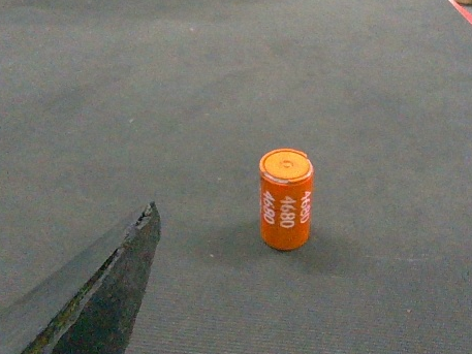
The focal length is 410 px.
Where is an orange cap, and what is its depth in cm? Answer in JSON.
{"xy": [285, 199], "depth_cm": 33.7}
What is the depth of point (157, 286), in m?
0.332
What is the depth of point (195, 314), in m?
0.311
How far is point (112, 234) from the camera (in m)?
0.083
